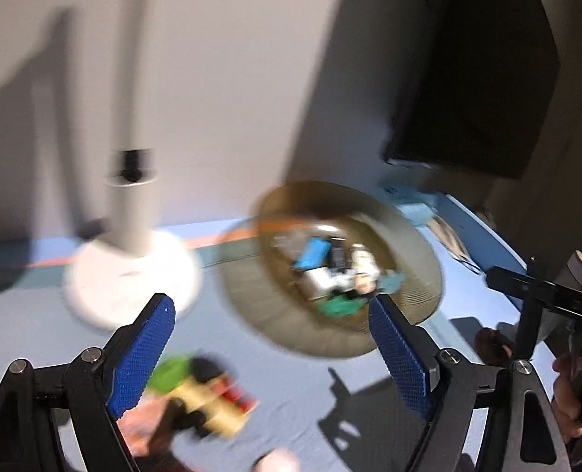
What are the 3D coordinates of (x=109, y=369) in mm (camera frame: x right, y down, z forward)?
(-50, 39, 63)

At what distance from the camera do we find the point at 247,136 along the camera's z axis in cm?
36.3

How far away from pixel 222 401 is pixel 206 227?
26.2 cm

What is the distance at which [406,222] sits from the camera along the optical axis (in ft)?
1.42

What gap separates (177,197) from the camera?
0.37 metres

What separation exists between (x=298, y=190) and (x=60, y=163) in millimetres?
339

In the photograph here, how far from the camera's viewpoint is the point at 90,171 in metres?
0.28

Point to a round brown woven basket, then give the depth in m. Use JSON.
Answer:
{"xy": [244, 305], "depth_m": 0.316}

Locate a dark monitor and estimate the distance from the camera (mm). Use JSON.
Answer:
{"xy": [472, 73], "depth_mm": 328}

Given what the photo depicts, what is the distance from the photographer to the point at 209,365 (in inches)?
8.65

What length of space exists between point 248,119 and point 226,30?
123 millimetres

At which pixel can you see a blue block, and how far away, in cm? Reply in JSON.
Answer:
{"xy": [312, 254], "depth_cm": 39.6}

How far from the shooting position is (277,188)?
0.40 meters

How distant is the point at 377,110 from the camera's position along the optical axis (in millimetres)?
439

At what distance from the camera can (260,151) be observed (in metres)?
0.39

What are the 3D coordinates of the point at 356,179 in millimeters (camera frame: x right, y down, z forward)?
(126, -107, 530)

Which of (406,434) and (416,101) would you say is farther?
(416,101)

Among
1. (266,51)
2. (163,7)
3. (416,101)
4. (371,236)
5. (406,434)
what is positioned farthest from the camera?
(371,236)

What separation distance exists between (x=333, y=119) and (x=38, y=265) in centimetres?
46.4

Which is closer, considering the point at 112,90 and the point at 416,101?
the point at 112,90
